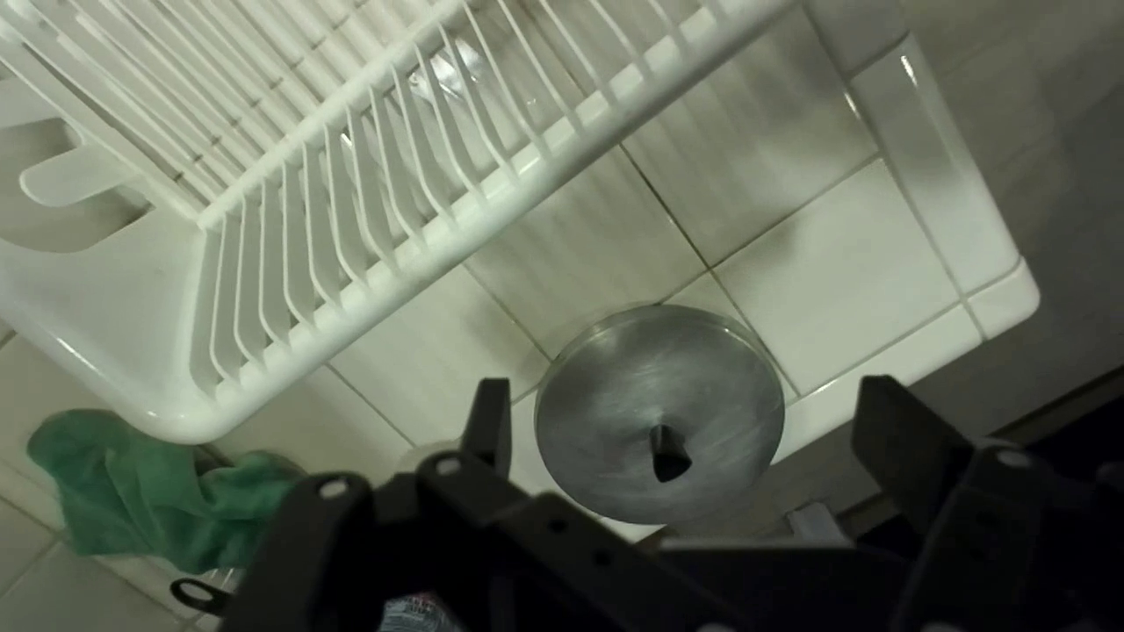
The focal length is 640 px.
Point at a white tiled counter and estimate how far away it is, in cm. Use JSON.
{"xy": [834, 272], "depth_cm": 37.5}
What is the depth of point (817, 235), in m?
0.365
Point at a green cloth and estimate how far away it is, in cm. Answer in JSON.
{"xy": [159, 491], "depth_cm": 40.4}
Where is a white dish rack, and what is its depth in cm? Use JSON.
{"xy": [479, 220], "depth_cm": 24.8}
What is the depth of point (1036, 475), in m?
0.111
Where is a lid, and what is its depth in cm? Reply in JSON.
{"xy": [645, 387], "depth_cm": 37.8}
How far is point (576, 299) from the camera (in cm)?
38.2
